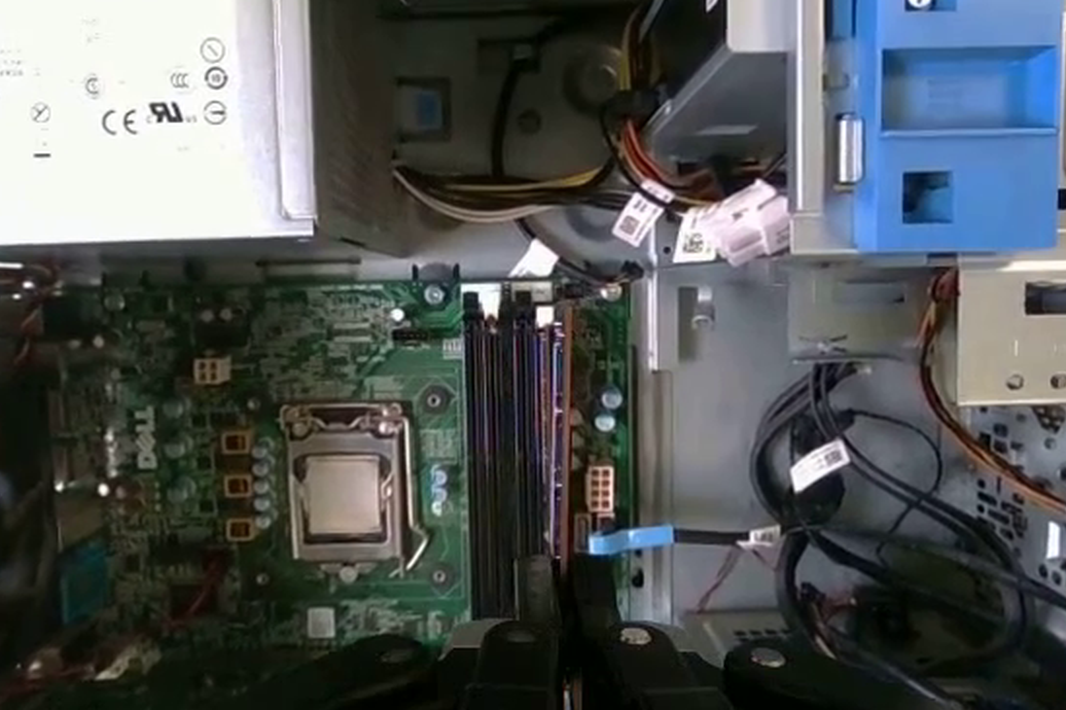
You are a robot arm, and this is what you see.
<question>Guess how far the CPU socket is from the lens.
A) 62.6 cm
B) 31.7 cm</question>
<answer>B) 31.7 cm</answer>
<question>I need the width of the CPU socket.
A) 3.5 cm
B) 5.1 cm
C) 1.6 cm
D) 2.3 cm</question>
<answer>B) 5.1 cm</answer>
